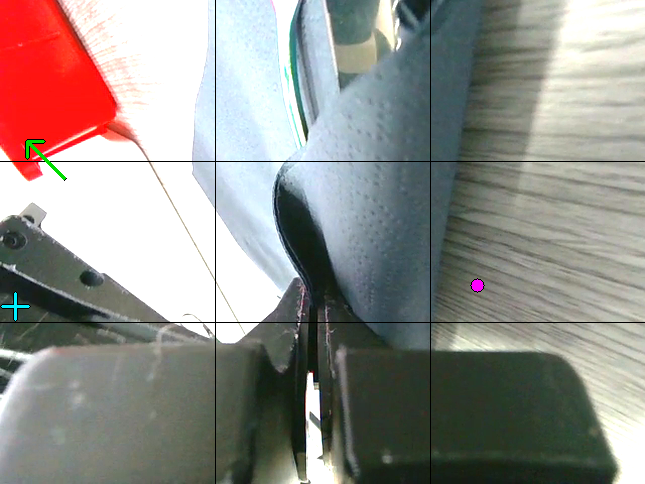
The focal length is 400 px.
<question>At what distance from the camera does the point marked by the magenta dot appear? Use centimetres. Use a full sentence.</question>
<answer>Relative to the camera, the point marked by the magenta dot sits at a depth of 8.9 centimetres.</answer>
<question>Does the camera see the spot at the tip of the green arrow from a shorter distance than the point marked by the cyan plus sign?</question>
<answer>no</answer>
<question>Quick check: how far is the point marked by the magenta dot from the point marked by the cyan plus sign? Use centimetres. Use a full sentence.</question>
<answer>The direct distance between the point marked by the magenta dot and the point marked by the cyan plus sign works out to 16.9 centimetres.</answer>
